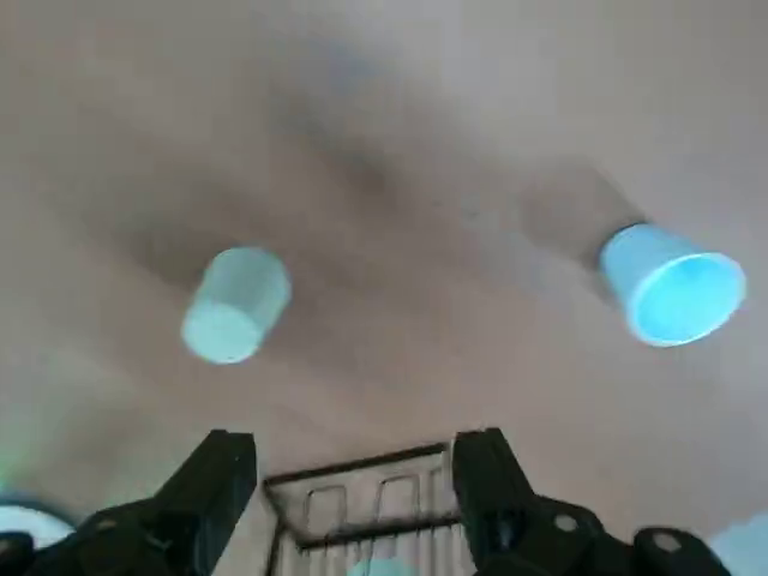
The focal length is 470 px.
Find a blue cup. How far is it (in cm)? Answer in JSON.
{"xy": [678, 291], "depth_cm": 38.6}
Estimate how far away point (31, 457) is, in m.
0.530
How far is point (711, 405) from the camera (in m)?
0.490
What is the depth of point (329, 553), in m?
0.584
